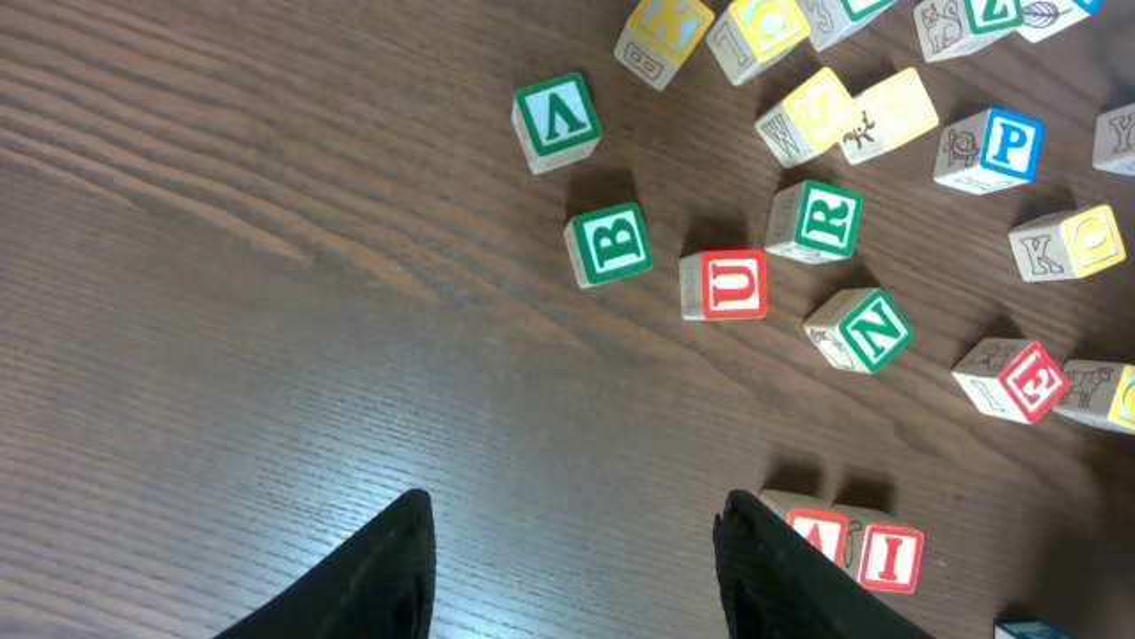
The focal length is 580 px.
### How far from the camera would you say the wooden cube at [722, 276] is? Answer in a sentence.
Measured from the camera, the wooden cube at [722, 276] is 253 mm away.

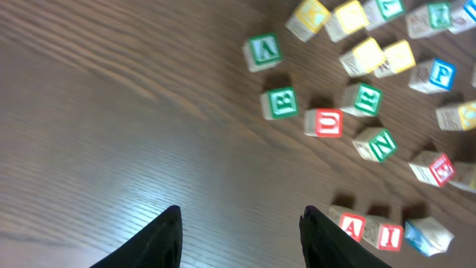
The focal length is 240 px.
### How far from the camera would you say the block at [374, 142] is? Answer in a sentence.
Measured from the camera, the block at [374, 142] is 275 mm away.

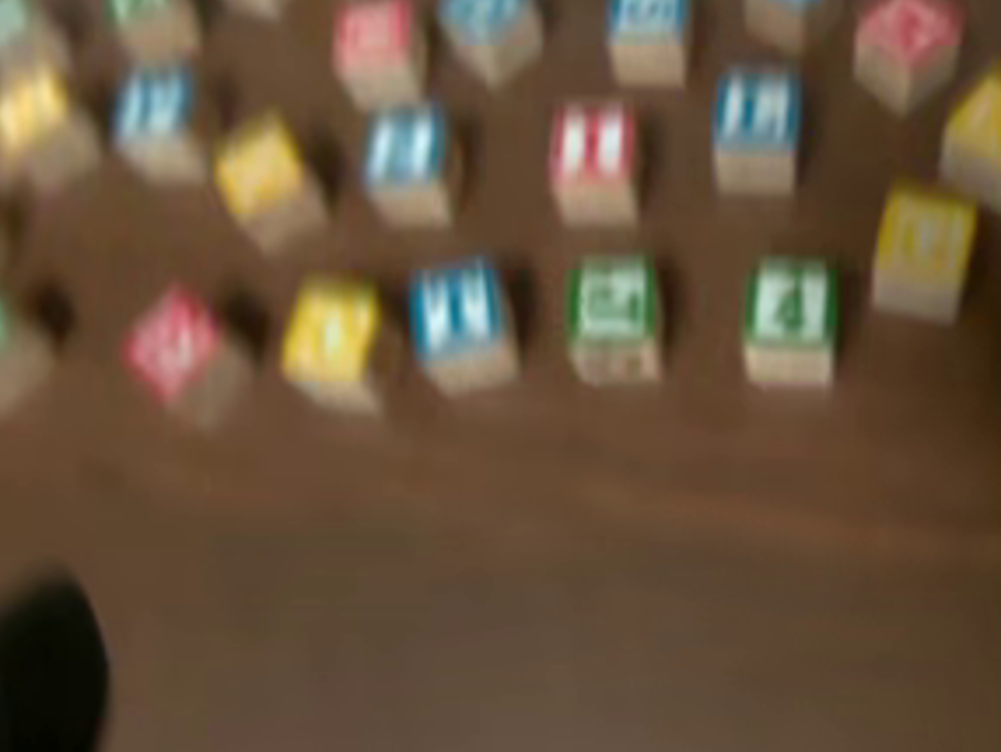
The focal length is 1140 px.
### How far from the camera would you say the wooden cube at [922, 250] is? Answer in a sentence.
Measured from the camera, the wooden cube at [922, 250] is 391 mm away.

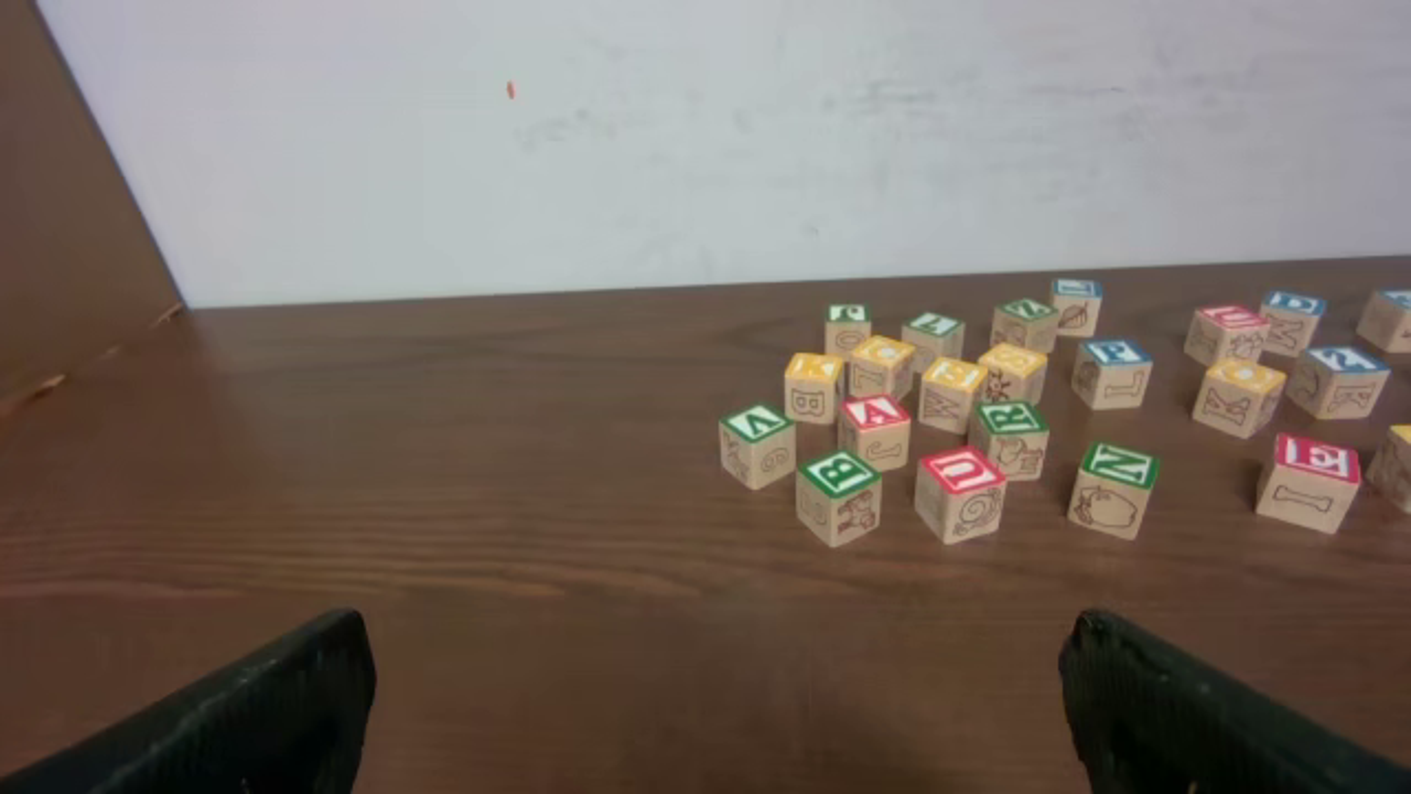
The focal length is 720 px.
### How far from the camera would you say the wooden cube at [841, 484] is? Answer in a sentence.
Measured from the camera, the wooden cube at [841, 484] is 330 mm away.

